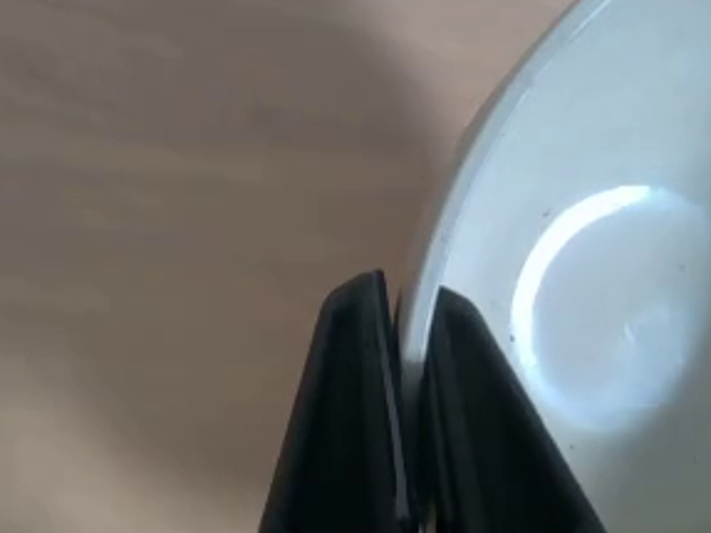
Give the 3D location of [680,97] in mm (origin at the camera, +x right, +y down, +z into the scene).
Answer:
(54, -28, 139)

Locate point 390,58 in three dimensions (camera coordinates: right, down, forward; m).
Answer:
(0.009, -0.055, 0.222)

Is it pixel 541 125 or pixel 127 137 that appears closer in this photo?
pixel 541 125

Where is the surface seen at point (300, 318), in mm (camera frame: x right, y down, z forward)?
(-12, 12, 178)

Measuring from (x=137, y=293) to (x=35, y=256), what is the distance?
0.067 feet

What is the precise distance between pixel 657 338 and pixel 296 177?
0.287 ft

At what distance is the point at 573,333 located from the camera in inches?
6.09

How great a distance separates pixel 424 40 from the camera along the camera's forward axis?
23.2 centimetres

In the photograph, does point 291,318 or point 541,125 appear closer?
point 541,125

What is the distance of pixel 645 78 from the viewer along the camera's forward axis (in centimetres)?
13.3

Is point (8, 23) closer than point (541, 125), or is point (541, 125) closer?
point (541, 125)

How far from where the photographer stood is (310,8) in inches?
8.36

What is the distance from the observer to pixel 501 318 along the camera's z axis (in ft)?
0.488

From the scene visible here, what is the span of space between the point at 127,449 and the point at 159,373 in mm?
17

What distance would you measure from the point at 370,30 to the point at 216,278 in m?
0.089

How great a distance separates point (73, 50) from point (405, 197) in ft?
0.278

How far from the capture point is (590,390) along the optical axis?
0.157 meters

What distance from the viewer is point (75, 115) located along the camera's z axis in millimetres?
166

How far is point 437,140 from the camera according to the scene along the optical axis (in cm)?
22.1

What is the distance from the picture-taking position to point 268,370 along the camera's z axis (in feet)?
0.557

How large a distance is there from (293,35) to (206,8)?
0.90 inches
